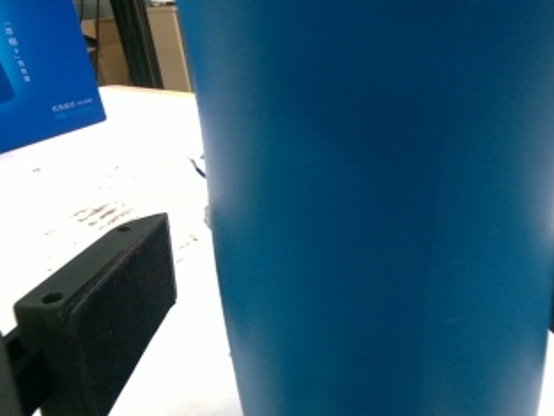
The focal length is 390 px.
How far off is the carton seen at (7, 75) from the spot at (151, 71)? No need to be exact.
About 125cm
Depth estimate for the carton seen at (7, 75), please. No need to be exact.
About 40cm
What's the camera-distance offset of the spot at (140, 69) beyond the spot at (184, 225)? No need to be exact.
About 131cm
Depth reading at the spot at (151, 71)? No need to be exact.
About 156cm
